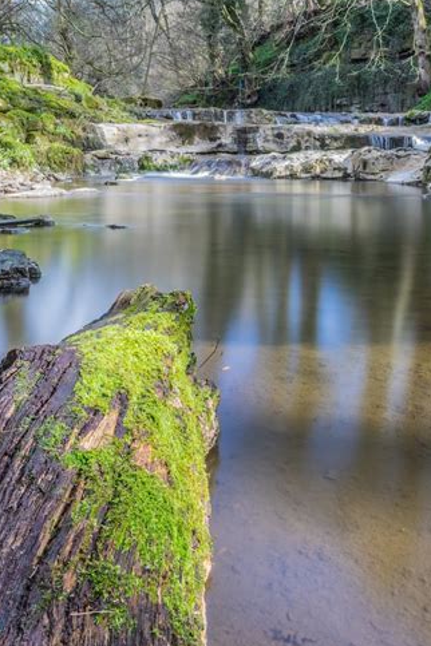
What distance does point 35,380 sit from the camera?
1322mm

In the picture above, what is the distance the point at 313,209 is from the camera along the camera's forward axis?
8668mm

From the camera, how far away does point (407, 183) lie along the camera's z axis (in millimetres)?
12572

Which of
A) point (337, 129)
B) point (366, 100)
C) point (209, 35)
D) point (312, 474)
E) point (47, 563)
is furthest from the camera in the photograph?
point (209, 35)

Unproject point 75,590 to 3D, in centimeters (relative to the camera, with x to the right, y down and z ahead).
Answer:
(-21, 39, 96)

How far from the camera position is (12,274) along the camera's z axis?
13.2 ft

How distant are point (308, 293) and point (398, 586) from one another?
2704mm

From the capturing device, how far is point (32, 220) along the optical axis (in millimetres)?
6599

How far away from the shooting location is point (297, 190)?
1155 centimetres

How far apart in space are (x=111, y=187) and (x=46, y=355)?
35.2 feet

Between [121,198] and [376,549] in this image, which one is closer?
[376,549]

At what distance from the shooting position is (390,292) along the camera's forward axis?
392 cm

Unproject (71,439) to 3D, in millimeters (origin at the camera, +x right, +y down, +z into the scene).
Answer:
(-262, 212, 1182)

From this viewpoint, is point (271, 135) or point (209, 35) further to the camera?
point (209, 35)

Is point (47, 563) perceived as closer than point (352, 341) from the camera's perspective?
Yes

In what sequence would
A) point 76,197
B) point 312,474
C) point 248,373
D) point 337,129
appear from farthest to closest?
1. point 337,129
2. point 76,197
3. point 248,373
4. point 312,474

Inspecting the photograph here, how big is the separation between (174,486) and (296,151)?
50.8 feet

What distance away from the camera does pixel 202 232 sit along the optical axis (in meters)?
6.55

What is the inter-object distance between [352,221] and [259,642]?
6693mm

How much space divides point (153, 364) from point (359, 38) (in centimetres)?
2459

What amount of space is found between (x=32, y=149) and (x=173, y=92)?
20374 mm

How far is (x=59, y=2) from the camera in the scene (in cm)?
411

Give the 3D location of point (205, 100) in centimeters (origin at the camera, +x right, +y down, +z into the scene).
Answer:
(-43, -949, 2665)
